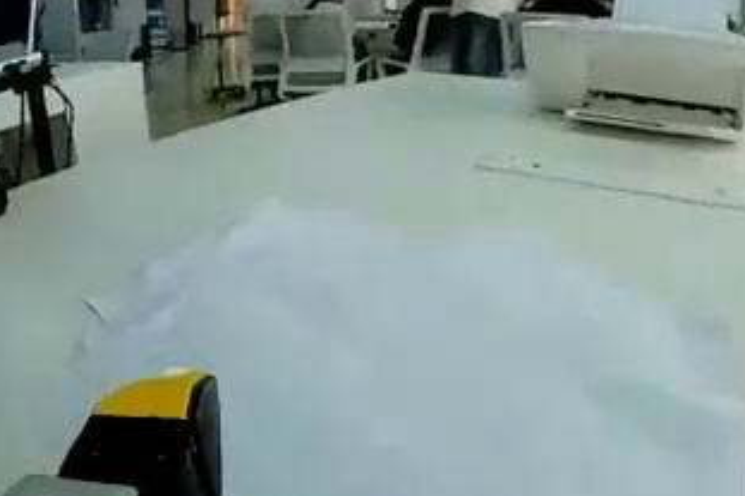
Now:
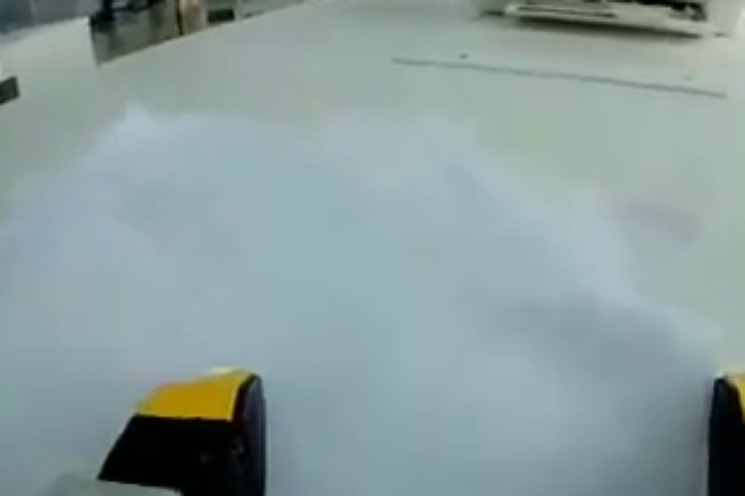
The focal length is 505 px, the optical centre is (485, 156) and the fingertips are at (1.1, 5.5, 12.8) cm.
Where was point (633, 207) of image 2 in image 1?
[689, 316]
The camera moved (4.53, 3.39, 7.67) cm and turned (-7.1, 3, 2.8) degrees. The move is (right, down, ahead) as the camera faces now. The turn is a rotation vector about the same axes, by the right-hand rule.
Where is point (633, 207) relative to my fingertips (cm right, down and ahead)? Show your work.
Match in image 1: (689, 316)
Lens distortion: too large to triangulate
Depth: about 20.7 cm
Right of the camera: about 6.3 cm
Down from the camera: about 2.2 cm
From the fingertips = (right, down, depth) - fingertips = (6.3, 2.2, 20.7) - (1.1, 5.5, 12.8) = (5.2, -3.3, 7.9) cm
Is that point where the fingertips would close? no
